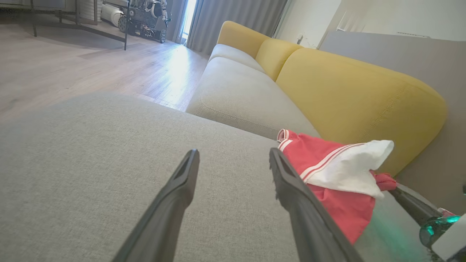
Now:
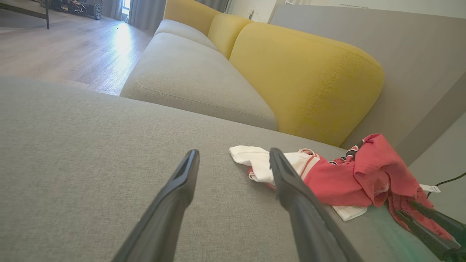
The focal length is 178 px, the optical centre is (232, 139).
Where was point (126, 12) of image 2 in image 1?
[185, 37]
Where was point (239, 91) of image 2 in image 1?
[288, 115]
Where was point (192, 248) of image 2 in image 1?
[262, 247]
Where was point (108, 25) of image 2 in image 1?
[170, 48]
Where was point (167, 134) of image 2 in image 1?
[235, 150]
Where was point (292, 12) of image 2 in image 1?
[344, 39]
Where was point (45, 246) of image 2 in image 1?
hidden
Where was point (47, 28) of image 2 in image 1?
[124, 49]
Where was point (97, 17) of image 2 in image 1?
[161, 41]
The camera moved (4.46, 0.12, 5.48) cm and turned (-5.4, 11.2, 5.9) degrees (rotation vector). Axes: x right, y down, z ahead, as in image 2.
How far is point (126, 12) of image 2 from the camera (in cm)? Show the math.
Same point in image 1: (185, 37)
Lens distortion: too large to triangulate
Depth ≈ 280.4 cm
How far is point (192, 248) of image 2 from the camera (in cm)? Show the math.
Same point in image 1: (262, 247)
Lens distortion: small
Corrected for the turn = (262, 247) rotated by (5.4, -11.2, -5.9) degrees = (236, 222)
Disparity in x = 236 − 192 = 44 px
Pixels from centre = 236 − 232 = 4 px
Depth = (focal length × move right − pixels from centre × move ahead) ÷ disparity = (178 × 4.46 − 4 × 5.48) ÷ 44 = (793.88 − 21.92) ÷ 44 = 771.96 ÷ 44 = 17.5 cm
